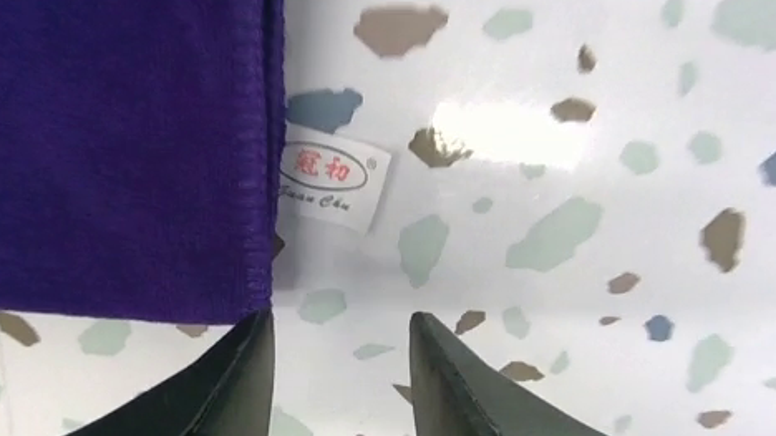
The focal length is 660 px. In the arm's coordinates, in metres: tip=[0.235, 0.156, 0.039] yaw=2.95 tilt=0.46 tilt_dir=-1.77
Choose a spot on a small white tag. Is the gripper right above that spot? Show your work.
Small white tag: at (330, 173)
Going straight down, the gripper lands at: (341, 267)
Error right in the image ≈ -0.002 m
Error up in the image ≈ 0.028 m
Image right, in the arm's axes = (cos(yaw), sin(yaw)) = (cos(2.95), sin(2.95)) = (-0.982, 0.190)
Image up, in the arm's axes = (-sin(yaw), cos(yaw)) = (-0.190, -0.982)
Move = error right × image right + error up × image up = -0.002 × (-0.982, 0.190) + 0.028 × (-0.190, -0.982) = (-0.003, -0.028) m
New position = tip + move = (0.235, 0.156) + (-0.003, -0.028) = (0.232, 0.128) m
Length of the move = √((-0.003)² + (-0.028)²) = 0.028 m
Lined up (within 0.02 m)? 0.028 ≥ 0.02, so no
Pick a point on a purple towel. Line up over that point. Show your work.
Purple towel: at (43, 92)
Going straight down, the gripper lands at: (341, 267)
Error right in the image ≈ -0.070 m
Error up in the image ≈ 0.050 m
Image right, in the arm's axes = (cos(yaw), sin(yaw)) = (cos(2.95), sin(2.95)) = (-0.982, 0.190)
Image up, in the arm's axes = (-sin(yaw), cos(yaw)) = (-0.190, -0.982)
Move = error right × image right + error up × image up = -0.070 × (-0.982, 0.190) + 0.050 × (-0.190, -0.982) = (0.059, -0.062) m
New position = tip + move = (0.235, 0.156) + (0.059, -0.062) = (0.294, 0.094) m
Length of the move = √(0.059² + (-0.062)²) = 0.086 m
Lined up already (within 0.02 m)? 0.086 ≥ 0.02, so no
